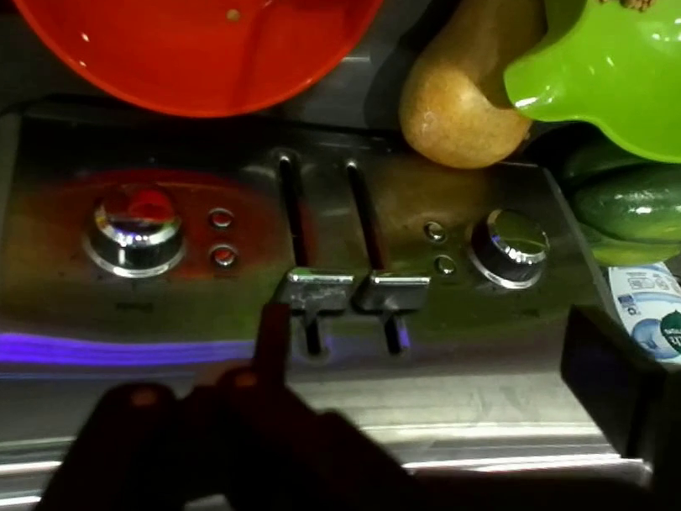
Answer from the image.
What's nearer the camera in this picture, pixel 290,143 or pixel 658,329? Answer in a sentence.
Pixel 290,143 is closer.
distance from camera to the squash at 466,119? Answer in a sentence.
I'd say 0.275 metres.
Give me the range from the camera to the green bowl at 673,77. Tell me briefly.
Depth: 0.289 metres.
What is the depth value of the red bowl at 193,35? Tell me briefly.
Somewhere near 0.264 metres.
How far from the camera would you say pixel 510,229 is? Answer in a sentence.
The camera is 0.279 metres from pixel 510,229.
